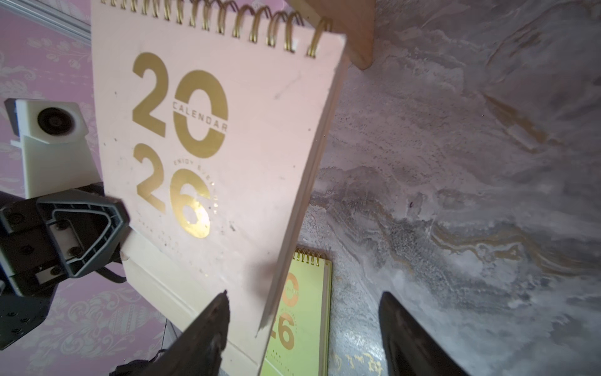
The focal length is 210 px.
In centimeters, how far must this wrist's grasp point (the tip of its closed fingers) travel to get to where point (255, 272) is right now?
2.7

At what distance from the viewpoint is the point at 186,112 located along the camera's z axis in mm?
103

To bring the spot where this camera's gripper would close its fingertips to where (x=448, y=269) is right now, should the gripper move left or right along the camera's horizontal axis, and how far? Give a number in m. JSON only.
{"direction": "right", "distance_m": 0.112}

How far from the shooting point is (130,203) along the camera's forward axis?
14.9 cm

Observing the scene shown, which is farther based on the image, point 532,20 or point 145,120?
point 532,20

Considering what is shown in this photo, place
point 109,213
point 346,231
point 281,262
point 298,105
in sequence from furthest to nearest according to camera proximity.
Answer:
point 346,231 → point 109,213 → point 281,262 → point 298,105

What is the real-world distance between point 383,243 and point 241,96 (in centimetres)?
17.6

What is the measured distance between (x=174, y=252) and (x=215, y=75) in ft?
0.348

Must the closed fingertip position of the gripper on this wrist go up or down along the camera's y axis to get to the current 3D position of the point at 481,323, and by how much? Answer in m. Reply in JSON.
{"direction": "down", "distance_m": 0.037}

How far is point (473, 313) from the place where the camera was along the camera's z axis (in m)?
0.146

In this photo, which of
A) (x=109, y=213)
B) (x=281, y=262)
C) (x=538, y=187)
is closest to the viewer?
(x=281, y=262)

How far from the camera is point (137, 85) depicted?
0.115 m

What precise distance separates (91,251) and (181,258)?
0.095 metres

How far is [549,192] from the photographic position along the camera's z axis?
0.424ft

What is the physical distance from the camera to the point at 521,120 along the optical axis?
0.144 metres

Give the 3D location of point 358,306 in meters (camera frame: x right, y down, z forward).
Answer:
(0.058, 0.112, 0.208)

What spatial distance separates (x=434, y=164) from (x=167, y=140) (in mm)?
197

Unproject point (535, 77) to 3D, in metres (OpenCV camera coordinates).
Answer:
(0.158, -0.067, 0.141)

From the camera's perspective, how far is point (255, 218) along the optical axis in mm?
98

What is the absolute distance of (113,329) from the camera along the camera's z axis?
2.085ft

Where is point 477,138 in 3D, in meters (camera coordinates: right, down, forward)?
(0.134, -0.033, 0.160)

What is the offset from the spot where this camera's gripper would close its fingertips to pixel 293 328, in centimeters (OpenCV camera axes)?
(-0.8, 10.7, 15.4)

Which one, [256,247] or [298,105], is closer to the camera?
[298,105]

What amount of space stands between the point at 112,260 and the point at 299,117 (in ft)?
0.700

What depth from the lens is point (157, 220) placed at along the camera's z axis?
13.7 cm

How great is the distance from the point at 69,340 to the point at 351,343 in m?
0.817

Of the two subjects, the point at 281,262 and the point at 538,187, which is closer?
the point at 281,262
